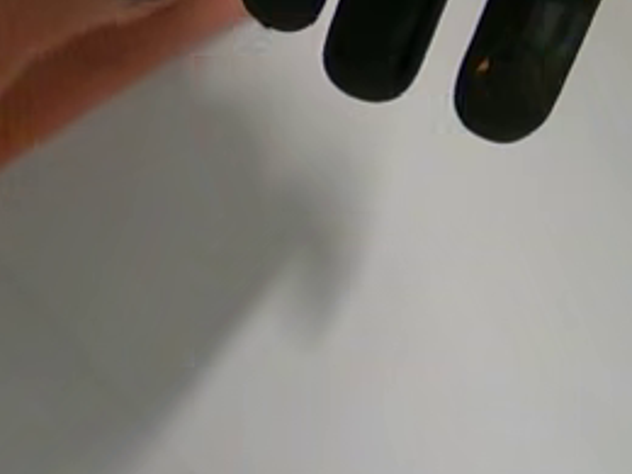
1. How far off is the point at 438,290 from whoever took this picture (centimeters)? Tell me briefly.
25.3 cm from the camera.
2. How far away does the point at 271,256 sit from the point where this was shot (centimeters)? Tell me briefly.
Estimated at 21.0 cm.
3. Please estimate how far the point at 317,254 lies from the point at 587,232. I need it in centimeters. Tell me briefly.
Looks like 14.7 cm.
4. nearer the camera? the point at 591,351 or the point at 317,254
Tell me briefly.
The point at 317,254 is nearer.
5. distance camera the point at 161,258
I need it in centimeters. Tell me briefly.
Looks like 18.6 cm.
